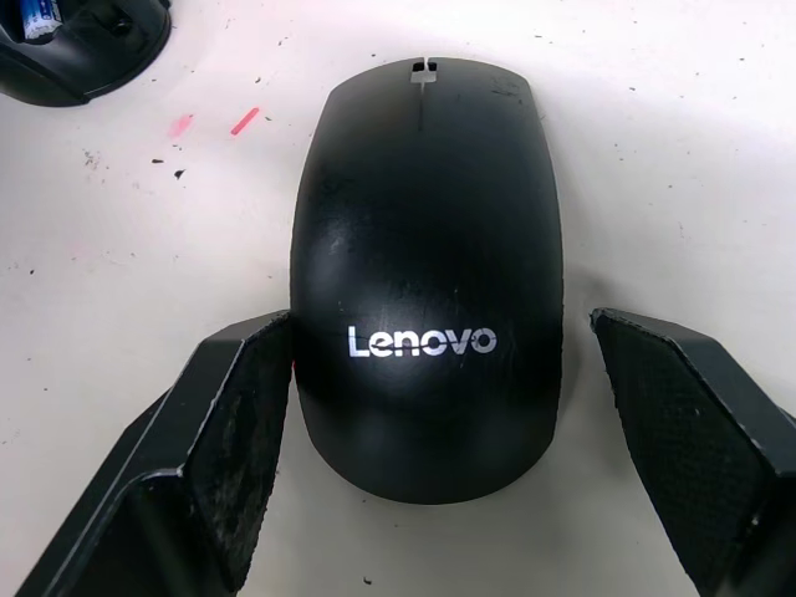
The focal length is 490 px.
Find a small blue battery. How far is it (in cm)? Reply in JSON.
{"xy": [37, 25], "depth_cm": 14.2}
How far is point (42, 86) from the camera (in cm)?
14.9
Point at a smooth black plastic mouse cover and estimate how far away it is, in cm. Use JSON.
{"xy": [427, 289], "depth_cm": 8.7}
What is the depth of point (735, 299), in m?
0.104
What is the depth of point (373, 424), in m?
0.087
